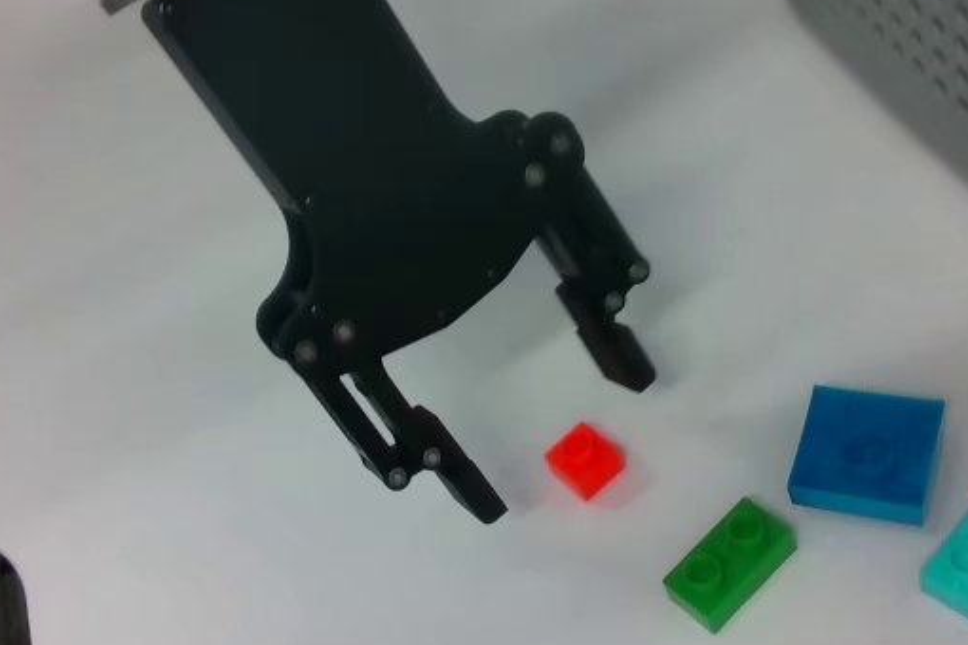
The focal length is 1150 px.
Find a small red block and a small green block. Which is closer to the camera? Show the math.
Small red block: at (583, 458), depth ≈ 31.8 cm
Small green block: at (720, 575), depth ≈ 28.2 cm
Depths: 28.2 < 31.8
Closer: small green block
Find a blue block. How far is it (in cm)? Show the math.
Location: (866, 452)
Edges: (855, 512), (876, 395)
Apparent size = sqrt((876 - 855)^2 + (512 - 395)^2) = 119 px
Actual size ≈ 3.2 cm
Depth = focal length * actual size / apparent size = 1150 * 3.2 / 119 = 30.9 cm
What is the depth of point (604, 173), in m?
0.394
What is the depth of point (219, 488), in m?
0.373
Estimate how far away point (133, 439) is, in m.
0.401
